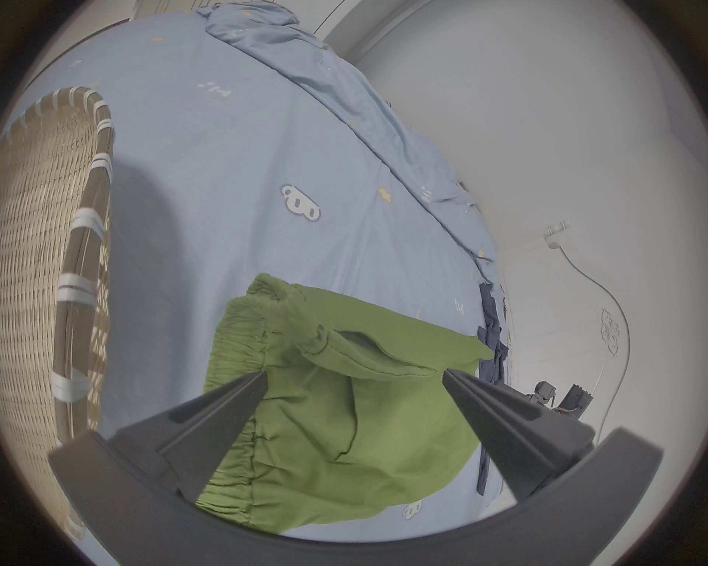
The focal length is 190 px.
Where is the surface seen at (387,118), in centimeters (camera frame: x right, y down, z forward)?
(8.1, -40.3, 37.1)

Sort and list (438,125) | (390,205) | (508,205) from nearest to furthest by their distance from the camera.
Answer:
(390,205) < (438,125) < (508,205)

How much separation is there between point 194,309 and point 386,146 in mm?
470

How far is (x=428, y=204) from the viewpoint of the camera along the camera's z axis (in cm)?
44.3

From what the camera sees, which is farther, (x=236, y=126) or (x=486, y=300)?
(x=486, y=300)

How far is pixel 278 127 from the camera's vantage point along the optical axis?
20.4 cm

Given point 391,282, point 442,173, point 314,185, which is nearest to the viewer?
point 314,185

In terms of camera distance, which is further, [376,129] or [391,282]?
[376,129]

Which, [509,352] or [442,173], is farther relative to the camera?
[509,352]

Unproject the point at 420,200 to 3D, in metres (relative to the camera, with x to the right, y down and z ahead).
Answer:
(0.164, -0.205, 0.432)

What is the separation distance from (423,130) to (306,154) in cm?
132.2

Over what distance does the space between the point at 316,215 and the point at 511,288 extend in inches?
48.40

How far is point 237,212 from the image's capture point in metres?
0.147

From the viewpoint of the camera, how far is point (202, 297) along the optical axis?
11.4cm

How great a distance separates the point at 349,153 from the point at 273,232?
231mm

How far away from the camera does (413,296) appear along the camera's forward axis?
0.295 meters

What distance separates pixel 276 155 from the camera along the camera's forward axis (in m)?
0.190

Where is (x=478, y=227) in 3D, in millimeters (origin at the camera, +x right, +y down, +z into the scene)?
(460, -207, 613)

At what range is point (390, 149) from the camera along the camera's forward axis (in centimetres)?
38.5

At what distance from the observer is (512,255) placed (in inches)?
39.63

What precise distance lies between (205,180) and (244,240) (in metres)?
0.071

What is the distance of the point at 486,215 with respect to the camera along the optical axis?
1342mm

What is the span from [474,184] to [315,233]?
1.620 m
